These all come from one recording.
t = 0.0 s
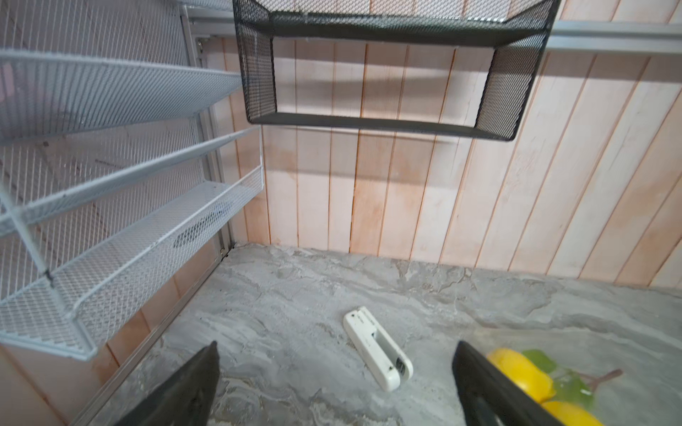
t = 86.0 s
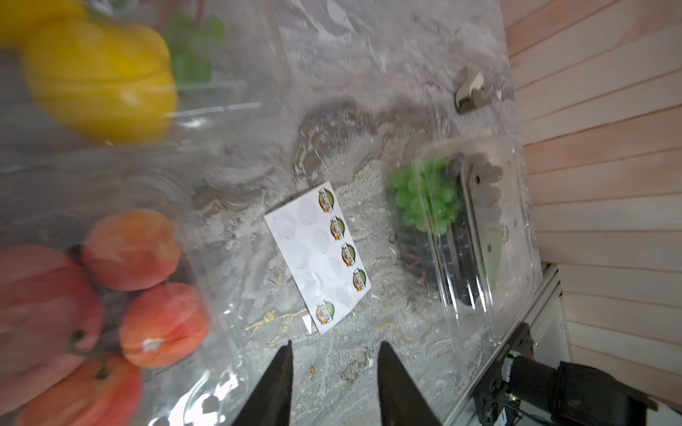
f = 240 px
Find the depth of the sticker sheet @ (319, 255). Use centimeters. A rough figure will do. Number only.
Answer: 23
